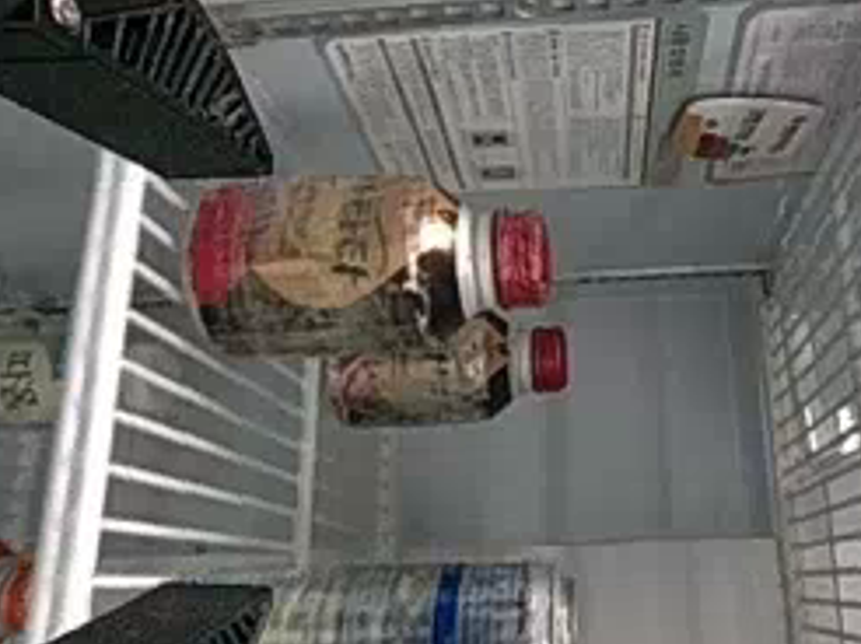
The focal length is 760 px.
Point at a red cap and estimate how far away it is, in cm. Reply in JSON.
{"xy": [523, 243], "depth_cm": 26.8}
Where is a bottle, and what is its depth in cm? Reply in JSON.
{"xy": [341, 264], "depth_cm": 26.3}
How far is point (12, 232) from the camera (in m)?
0.463
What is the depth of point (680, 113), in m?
0.372
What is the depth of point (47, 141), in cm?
37.1
